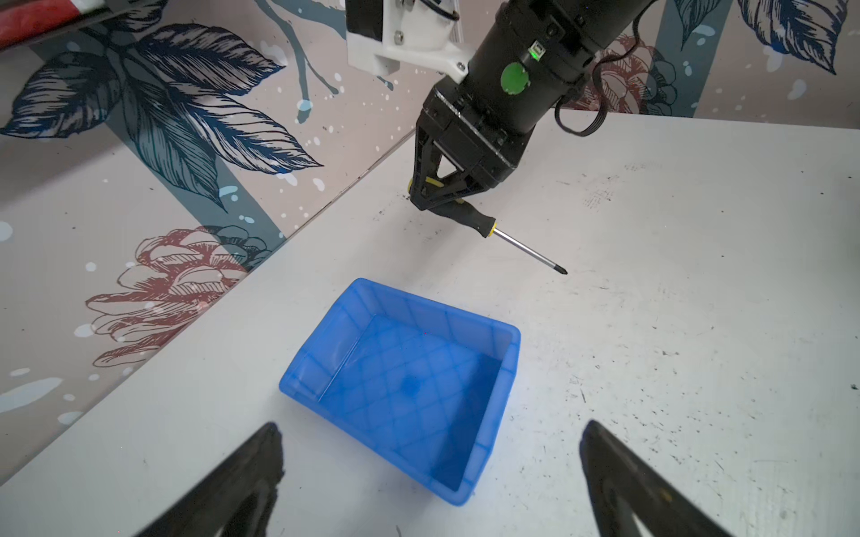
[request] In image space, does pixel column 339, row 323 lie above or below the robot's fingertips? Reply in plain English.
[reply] In the photo, pixel column 339, row 323 is above the robot's fingertips.
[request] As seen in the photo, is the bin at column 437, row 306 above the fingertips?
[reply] Yes.
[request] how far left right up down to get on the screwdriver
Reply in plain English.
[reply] 4.0 centimeters right and 0.3 centimeters up, roughly.
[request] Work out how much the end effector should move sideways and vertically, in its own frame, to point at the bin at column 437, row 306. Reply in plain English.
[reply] Move 1.2 centimeters right and 8.3 centimeters down.
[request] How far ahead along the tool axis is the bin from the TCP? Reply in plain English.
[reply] Around 18.7 centimeters forward.
